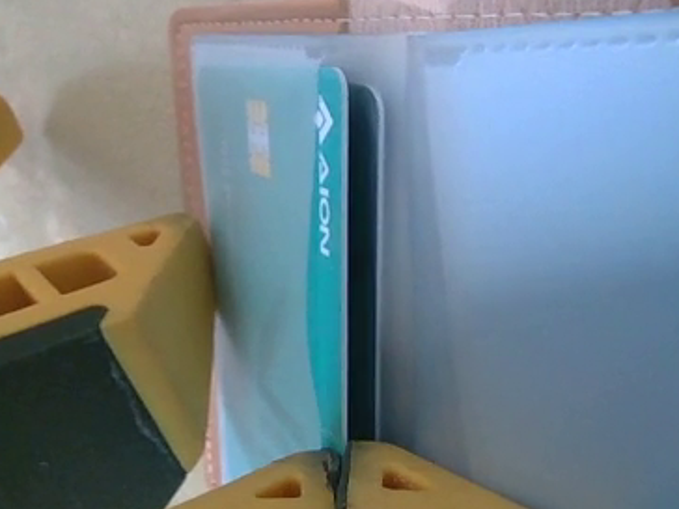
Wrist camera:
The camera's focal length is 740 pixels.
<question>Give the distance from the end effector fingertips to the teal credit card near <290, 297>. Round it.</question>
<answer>approximately 0.03 metres</answer>
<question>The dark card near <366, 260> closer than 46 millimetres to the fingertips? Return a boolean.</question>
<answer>true</answer>
